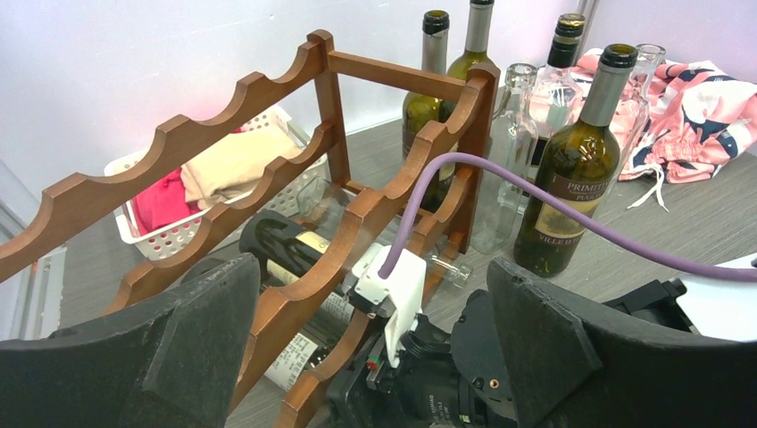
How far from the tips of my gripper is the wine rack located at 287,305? Around 7.7 cm
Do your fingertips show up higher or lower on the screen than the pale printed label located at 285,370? Higher
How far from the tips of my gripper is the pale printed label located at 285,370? Around 27.3 cm
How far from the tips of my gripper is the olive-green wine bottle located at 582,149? Around 32.0 cm
